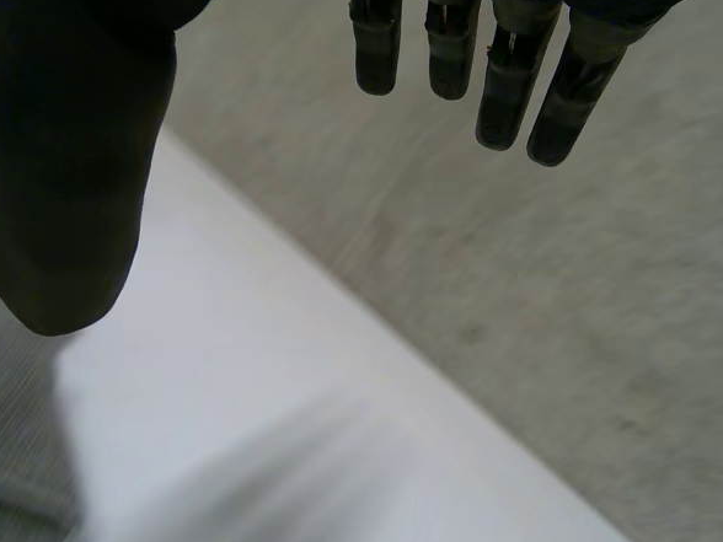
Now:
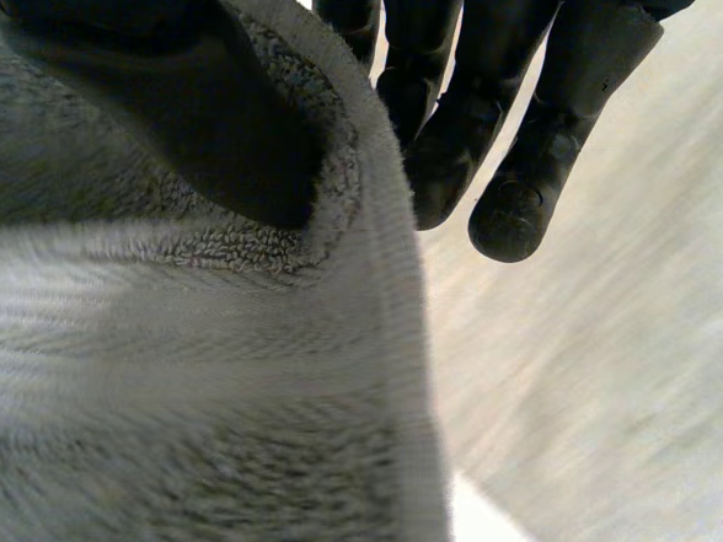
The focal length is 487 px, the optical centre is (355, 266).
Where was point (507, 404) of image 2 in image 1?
[362, 223]
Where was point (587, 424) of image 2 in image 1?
[409, 234]
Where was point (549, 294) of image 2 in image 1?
[392, 143]
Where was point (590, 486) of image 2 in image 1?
[409, 273]
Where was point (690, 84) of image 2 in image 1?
out of view
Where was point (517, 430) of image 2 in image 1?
[367, 240]
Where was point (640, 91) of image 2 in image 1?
out of view
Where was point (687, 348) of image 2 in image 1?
[473, 182]
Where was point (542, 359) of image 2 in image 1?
[385, 191]
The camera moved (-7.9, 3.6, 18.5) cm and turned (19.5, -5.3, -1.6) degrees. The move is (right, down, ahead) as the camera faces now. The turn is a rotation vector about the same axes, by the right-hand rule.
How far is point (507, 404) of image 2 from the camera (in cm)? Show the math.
Match in image 1: (362, 223)
Lens distortion: small
With the camera's turn undone = (362, 223) rotated by (-19.5, 5.3, 1.6) degrees = (407, 393)
Disparity in x = 407 - 507 = -100 px
Pixels from centre = 407 - 355 = 52 px
Depth = (focal length × move right - pixels from centre × move ahead) / disparity = (487 × (-7.9) - 52 × 18.5) / (-100) = (-3847.3 - 962) / (-100) = -4809.3 / (-100) = 48.1 cm
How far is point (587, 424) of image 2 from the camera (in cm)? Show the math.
Match in image 1: (409, 234)
Lens distortion: small
With the camera's turn undone = (409, 234) rotated by (-19.5, 5.3, 1.6) degrees = (457, 406)
Disparity in x = 457 - 587 = -130 px
Pixels from centre = 457 - 355 = 102 px
Depth = (focal length × move right - pixels from centre × move ahead) / disparity = (487 × (-7.9) - 102 × 18.5) / (-130) = (-3847.3 - 1887) / (-130) = -5734.3 / (-130) = 44.1 cm
